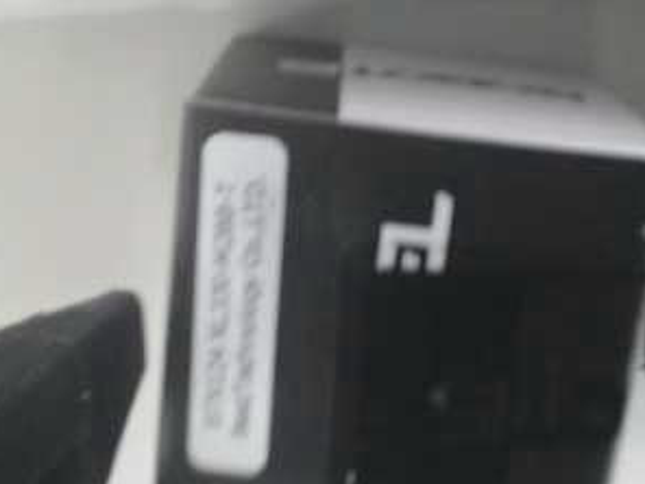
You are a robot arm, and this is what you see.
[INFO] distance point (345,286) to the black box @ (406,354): 0.009 m
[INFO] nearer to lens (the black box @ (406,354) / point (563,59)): The black box @ (406,354)
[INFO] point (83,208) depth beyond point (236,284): 0.053 m
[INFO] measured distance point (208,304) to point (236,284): 0.004 m
